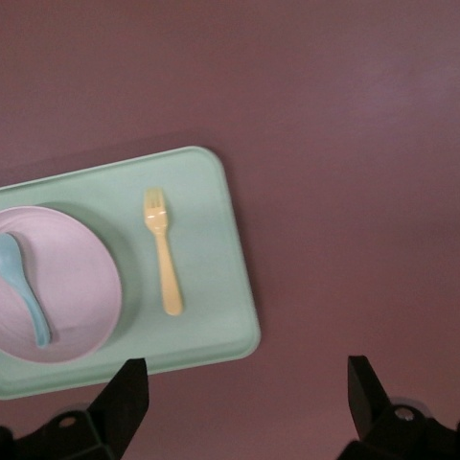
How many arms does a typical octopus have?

A typical octopus has eight arms.

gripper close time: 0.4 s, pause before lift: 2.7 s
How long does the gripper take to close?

0.4 s

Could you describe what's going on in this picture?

A pale green tray sits on a reddish-brown surface, holding a pale pink plate with a blue spoon on it and a yellow fork beside it. Two black gripper fingers reach in from the bottom edge, and the right side of the surface is mostly bare.

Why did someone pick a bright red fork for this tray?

The fork is yellow, not red.

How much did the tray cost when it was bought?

Can't tell from the photo.

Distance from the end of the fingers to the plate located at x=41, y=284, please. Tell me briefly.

I estimate 39.5 cm.

